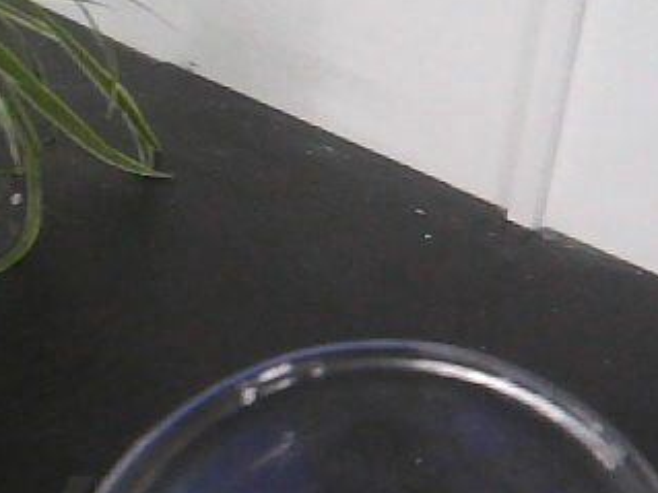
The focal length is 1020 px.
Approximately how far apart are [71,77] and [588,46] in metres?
0.49

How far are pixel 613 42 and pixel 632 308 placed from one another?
187mm

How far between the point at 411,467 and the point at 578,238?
0.70m

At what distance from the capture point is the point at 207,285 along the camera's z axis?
699 mm

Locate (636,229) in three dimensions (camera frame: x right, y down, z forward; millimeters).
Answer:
(227, -13, 747)

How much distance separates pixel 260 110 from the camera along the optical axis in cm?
96.0

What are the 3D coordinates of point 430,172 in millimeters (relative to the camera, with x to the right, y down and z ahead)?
(86, -64, 866)

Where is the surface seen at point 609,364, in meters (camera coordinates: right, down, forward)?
(0.180, 0.075, 0.645)

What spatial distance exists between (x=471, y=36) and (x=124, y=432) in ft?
1.36

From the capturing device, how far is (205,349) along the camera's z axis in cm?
63.7

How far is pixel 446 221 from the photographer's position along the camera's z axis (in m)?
0.80

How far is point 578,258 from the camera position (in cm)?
75.7

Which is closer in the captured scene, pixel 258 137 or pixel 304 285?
pixel 304 285

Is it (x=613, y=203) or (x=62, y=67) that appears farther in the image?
(x=62, y=67)

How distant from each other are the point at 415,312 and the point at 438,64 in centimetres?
24.0

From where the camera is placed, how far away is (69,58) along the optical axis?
1.01 meters

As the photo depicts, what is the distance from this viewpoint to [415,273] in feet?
2.39

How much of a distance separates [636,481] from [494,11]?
707mm

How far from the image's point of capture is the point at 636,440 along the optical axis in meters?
0.58

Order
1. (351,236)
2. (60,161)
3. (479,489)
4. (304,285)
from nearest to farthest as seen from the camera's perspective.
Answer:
(479,489) < (304,285) < (351,236) < (60,161)

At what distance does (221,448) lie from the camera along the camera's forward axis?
0.11 metres

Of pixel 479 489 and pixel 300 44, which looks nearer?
pixel 479 489

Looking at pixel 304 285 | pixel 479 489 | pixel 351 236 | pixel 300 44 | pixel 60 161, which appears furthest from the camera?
pixel 300 44
